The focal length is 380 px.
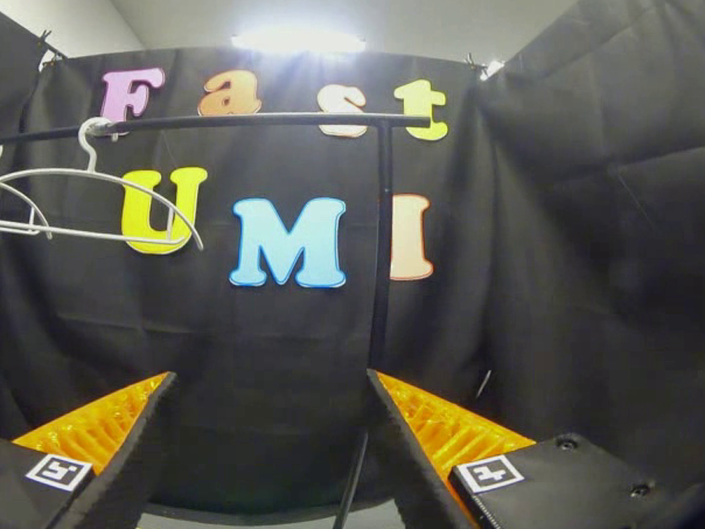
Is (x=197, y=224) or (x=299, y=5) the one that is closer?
(x=197, y=224)

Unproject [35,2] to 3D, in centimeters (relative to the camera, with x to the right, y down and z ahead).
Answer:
(-178.8, -173.2, 105.7)

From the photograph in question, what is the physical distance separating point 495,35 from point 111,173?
281.9cm

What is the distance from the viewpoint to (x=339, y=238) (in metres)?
1.120

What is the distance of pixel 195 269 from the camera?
104.2 centimetres

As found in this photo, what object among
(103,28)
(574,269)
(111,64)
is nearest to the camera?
(574,269)

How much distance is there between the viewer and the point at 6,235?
86.1 cm

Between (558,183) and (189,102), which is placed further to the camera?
(189,102)

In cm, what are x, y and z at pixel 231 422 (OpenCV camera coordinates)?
(-34.1, 56.3, 102.4)

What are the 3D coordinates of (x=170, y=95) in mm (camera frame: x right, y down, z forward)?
(-621, -672, 1078)

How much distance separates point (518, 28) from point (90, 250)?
3.091 m

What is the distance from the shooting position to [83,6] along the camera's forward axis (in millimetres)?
1483

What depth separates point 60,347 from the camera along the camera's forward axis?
885 millimetres

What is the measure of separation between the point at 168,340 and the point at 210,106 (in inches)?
34.81

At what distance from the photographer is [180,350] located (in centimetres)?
100.9

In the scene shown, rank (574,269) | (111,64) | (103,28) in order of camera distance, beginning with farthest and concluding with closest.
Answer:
(103,28) → (111,64) → (574,269)

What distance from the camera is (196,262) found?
1045mm

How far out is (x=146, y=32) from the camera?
2177 mm

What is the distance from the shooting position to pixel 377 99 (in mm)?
1187

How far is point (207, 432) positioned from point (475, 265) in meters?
1.020

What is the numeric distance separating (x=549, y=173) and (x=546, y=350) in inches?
20.69

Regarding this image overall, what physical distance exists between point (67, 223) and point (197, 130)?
571mm
